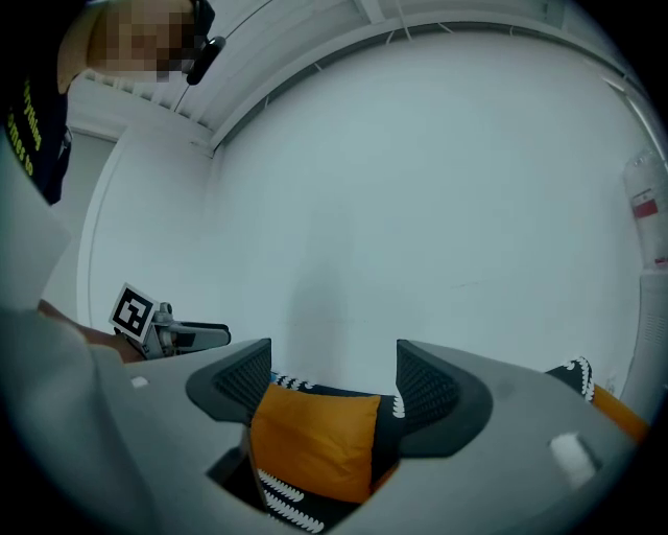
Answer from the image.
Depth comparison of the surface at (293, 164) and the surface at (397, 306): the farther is the surface at (293, 164).
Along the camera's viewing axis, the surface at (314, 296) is 0.624 m out.
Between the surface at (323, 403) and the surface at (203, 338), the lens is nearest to the surface at (203, 338).
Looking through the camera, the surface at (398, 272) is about 0.481 m away.
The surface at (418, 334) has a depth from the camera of 0.434 m.
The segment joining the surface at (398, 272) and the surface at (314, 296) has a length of 0.333 m.
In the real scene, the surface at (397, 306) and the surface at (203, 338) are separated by 0.492 m, point to point.
